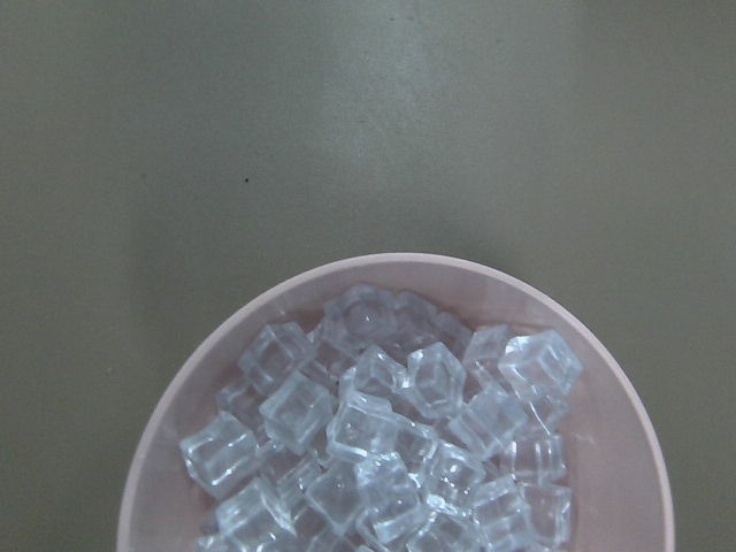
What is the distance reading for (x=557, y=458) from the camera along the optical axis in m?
0.241

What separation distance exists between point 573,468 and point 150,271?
0.234m

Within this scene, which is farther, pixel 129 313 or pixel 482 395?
pixel 129 313

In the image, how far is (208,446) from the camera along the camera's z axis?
0.692 feet

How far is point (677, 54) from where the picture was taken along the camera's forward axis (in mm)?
342

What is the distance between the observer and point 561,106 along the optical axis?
0.328 meters

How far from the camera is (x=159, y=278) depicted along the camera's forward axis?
28.6 cm

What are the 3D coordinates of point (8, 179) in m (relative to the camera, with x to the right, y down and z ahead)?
(-0.192, -0.050, 0.282)

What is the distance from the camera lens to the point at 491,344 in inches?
9.27

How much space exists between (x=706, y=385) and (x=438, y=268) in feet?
0.712

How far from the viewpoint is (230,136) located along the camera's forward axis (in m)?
0.300

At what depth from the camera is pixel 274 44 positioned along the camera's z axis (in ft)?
1.015

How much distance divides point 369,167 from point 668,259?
7.51 inches

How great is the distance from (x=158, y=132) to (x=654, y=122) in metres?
0.300

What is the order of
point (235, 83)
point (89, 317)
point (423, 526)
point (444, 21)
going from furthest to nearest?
point (444, 21)
point (235, 83)
point (89, 317)
point (423, 526)

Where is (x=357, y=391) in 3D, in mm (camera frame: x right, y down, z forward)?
(-5, 50, 228)

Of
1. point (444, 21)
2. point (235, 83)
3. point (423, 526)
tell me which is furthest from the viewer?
point (444, 21)

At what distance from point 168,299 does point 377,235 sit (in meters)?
0.120

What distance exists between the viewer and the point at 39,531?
0.865ft

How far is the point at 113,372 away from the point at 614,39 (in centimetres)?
35.7

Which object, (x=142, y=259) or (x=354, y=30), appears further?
(x=354, y=30)

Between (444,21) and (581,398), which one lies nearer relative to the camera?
(581,398)

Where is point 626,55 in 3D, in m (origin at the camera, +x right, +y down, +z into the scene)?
(0.163, -0.139, 0.337)
